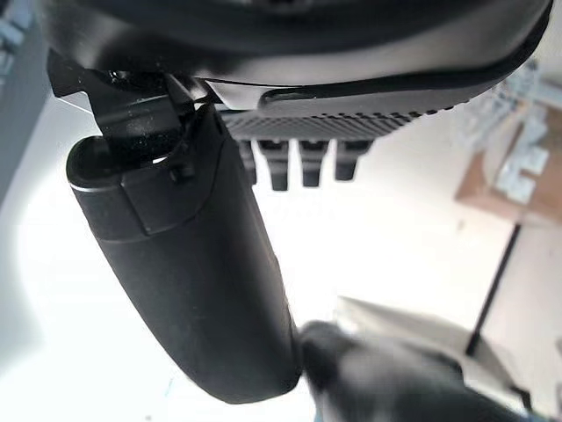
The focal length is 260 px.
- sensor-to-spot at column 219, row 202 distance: 69 mm
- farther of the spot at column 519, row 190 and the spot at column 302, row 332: The spot at column 519, row 190
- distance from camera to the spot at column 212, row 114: 68 mm
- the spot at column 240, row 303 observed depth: 79 mm
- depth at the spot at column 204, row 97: 69 mm
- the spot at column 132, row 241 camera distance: 64 mm
